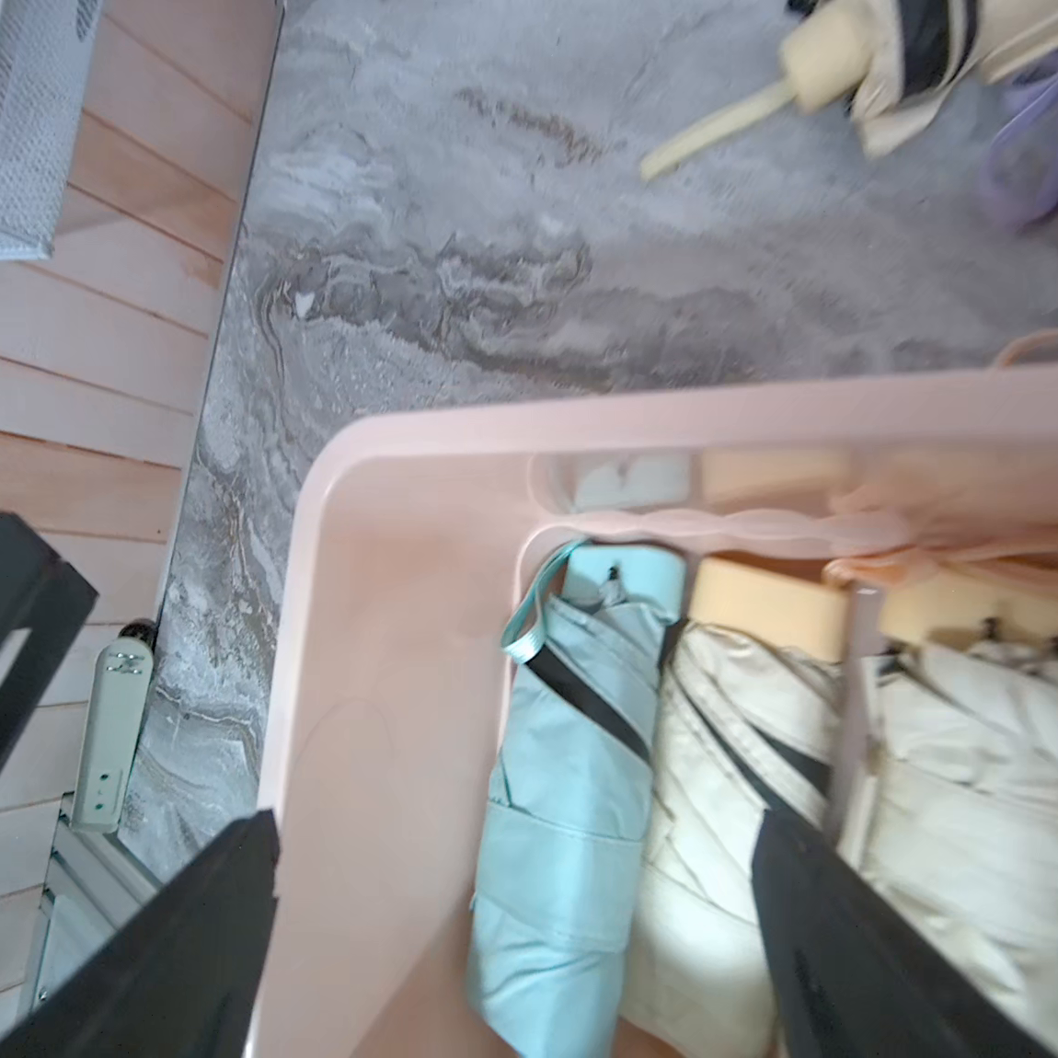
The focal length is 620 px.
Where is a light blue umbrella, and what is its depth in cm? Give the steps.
Pixel: (570, 784)
Endpoints: (489, 787), (649, 811)
Apparent size = sqrt((649 - 489)**2 + (811 - 787)**2) = 162 px
Physical size ~ 6.0 cm
Distance from the camera = focal length * physical size / apparent size = 620 * 6.0 / 162 = 23.0 cm
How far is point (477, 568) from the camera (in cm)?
24.7
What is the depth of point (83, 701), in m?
0.513
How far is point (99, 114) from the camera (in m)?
0.461
